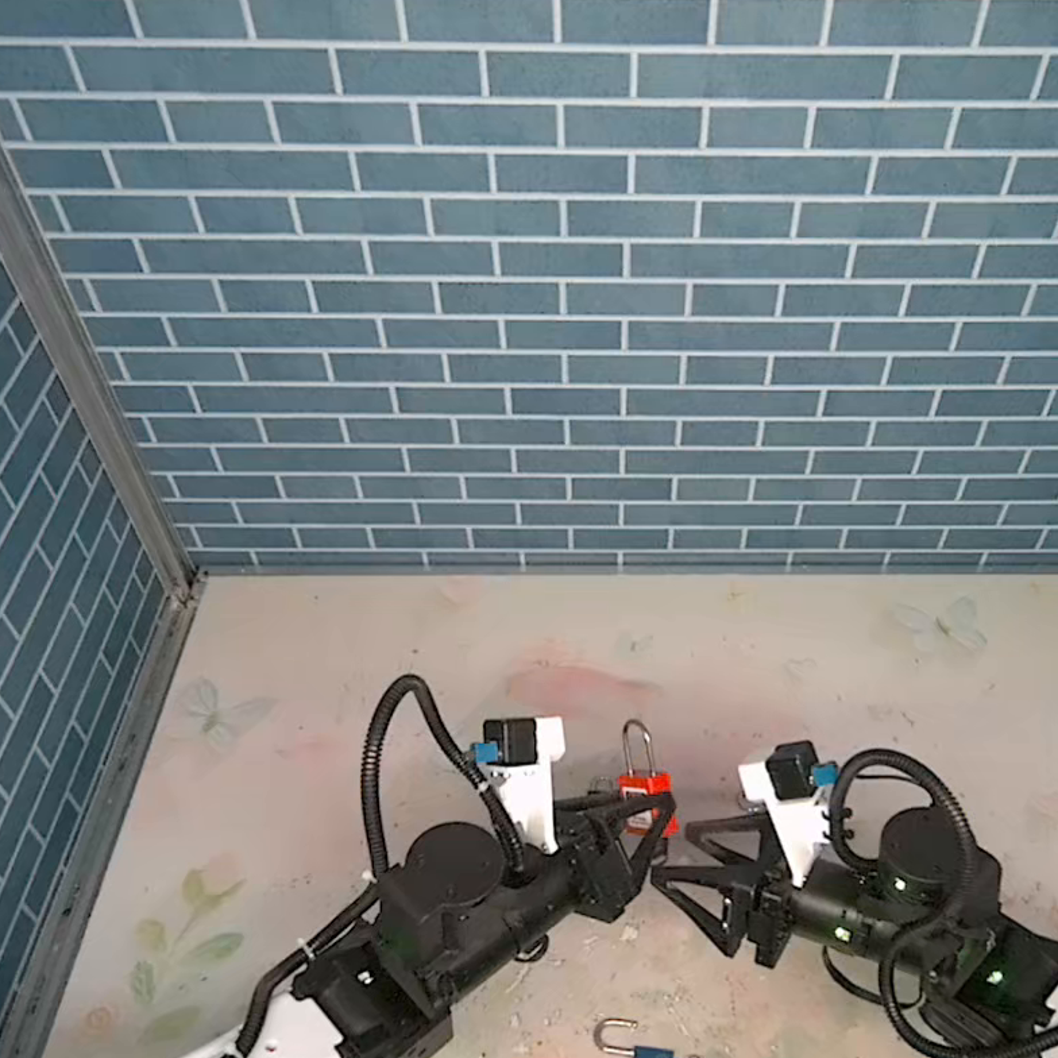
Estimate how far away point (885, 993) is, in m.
0.639
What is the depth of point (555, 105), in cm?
85.0
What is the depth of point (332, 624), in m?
1.195
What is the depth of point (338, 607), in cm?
121.6
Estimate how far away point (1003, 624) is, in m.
1.214
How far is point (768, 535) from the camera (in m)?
1.236
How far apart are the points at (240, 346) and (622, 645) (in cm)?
52.1
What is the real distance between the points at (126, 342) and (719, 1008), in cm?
88.7
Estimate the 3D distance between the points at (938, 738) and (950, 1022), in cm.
52.4
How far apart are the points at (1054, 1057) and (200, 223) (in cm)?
97.5
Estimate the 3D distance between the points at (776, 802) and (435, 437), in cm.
64.8
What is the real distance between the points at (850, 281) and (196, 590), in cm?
84.7
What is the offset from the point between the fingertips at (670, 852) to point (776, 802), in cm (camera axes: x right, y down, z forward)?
6.8, -4.8, -7.5
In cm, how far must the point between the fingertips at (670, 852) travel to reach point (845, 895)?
13.6
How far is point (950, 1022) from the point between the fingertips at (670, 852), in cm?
22.7
